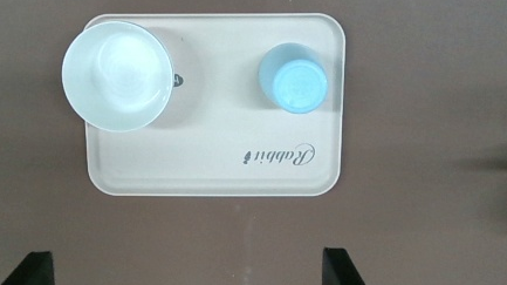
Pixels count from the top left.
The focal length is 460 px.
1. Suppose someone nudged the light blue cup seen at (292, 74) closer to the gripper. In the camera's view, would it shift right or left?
Left
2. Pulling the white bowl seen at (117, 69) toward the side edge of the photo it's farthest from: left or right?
Right
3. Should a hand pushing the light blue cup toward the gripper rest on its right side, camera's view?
Yes
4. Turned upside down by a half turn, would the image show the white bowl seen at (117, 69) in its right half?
Yes
